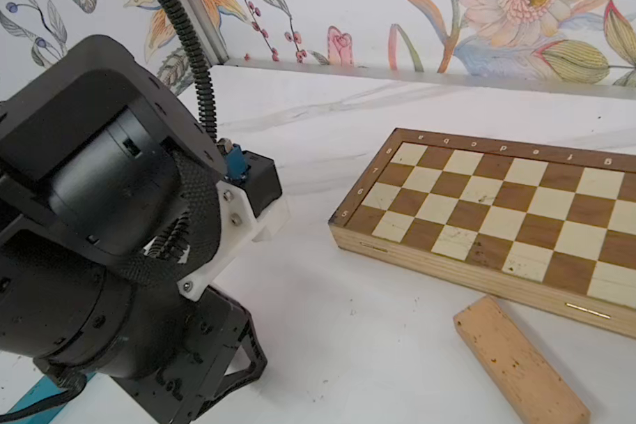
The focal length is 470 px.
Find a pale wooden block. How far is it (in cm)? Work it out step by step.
Pixel: (552, 411)
Edge pixels: (498, 387), (542, 356)
Size in pixels = √((542 − 498)² + (387 − 356)²) = 54 px
True size ≈ 3.1 cm
Depth = focal length × true size ÷ size in pixels = 470 × 3.1 ÷ 54 = 27.0 cm
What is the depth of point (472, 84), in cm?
55.4
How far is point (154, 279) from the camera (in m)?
0.203
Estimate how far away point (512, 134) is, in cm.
44.0
